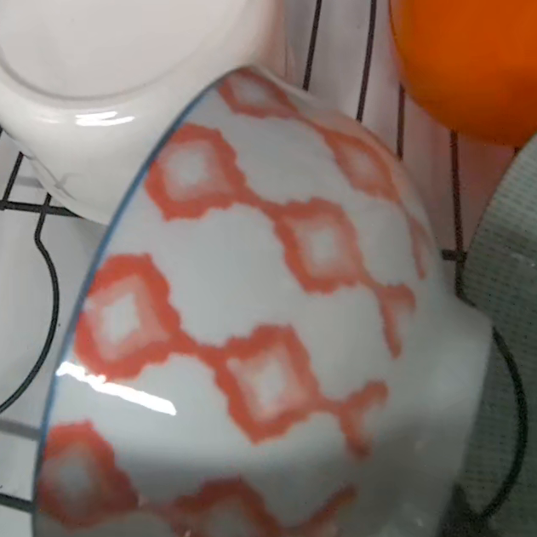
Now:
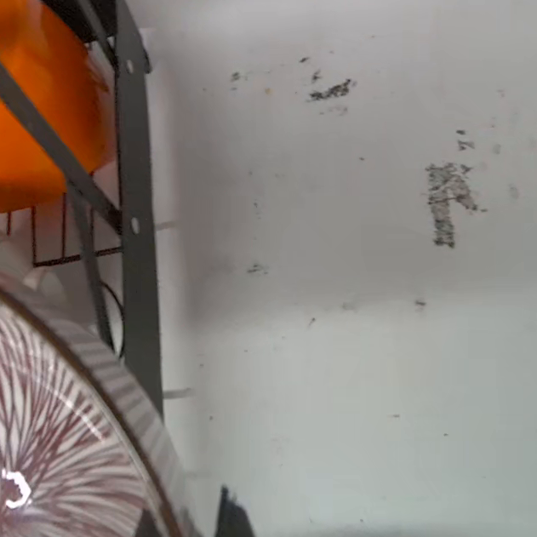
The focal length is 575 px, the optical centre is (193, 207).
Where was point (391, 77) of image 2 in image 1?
out of view
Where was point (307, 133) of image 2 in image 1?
out of view
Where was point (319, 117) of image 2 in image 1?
out of view
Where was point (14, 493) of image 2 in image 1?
out of view
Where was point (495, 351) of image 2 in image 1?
out of view
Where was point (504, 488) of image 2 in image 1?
out of view
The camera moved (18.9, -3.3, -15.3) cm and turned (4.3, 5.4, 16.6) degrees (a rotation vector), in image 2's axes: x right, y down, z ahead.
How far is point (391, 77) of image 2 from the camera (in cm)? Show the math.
Same point in image 1: out of view, so can't triangulate
Estimated depth ≈ 34.3 cm
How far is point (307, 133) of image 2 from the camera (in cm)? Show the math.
Same point in image 1: out of view, so can't triangulate
Estimated depth ≈ 34.2 cm
